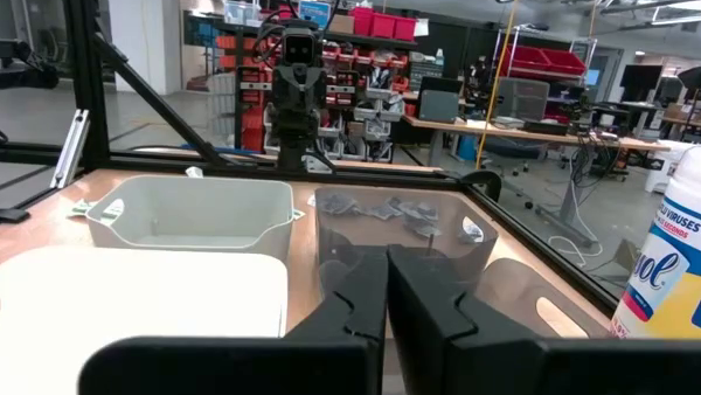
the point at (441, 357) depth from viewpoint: 6.2 cm.
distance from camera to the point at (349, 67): 241.2 cm.
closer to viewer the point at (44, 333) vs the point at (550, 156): The point at (44, 333).
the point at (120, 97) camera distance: 425.5 cm.
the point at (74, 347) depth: 27.8 cm.
